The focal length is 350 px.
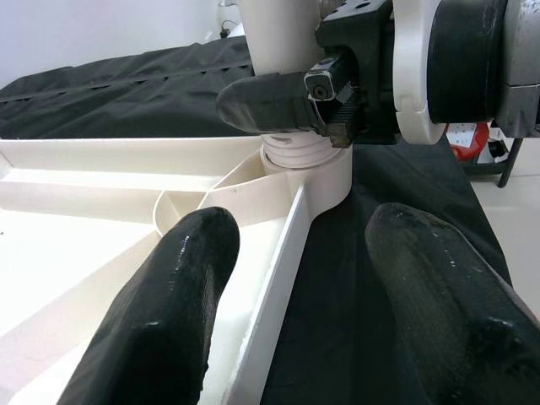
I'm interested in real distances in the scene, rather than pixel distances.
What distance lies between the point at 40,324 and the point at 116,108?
282 mm

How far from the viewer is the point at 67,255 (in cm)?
22.2

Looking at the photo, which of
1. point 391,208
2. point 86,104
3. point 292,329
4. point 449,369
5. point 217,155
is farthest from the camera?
point 86,104

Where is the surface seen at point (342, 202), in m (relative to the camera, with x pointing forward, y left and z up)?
(0.201, -0.041, 0.000)

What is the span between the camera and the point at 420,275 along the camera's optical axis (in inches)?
2.70

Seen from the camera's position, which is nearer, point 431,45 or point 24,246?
point 431,45

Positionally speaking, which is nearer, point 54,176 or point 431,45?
point 431,45

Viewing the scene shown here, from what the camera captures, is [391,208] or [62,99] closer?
[391,208]

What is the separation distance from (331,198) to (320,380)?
0.305ft

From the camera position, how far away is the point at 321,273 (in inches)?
6.60

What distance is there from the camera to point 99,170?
0.275 meters

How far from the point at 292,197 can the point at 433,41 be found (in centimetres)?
10.0

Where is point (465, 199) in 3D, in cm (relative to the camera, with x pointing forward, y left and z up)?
(19.1, -10.8, 0.2)

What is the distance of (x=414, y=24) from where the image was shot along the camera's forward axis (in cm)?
10.8

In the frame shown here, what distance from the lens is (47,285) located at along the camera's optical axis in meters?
0.205

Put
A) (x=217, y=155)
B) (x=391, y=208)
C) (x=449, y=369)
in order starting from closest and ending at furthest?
1. (x=449, y=369)
2. (x=391, y=208)
3. (x=217, y=155)

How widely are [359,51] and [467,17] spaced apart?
3.4 centimetres

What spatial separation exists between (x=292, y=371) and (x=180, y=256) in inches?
3.53

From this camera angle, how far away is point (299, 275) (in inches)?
6.66

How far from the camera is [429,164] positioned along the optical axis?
0.710 feet

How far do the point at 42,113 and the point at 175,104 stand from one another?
19.5 centimetres

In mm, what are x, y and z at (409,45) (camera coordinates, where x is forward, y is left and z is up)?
(109, -44, 50)

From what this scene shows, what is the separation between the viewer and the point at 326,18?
123mm
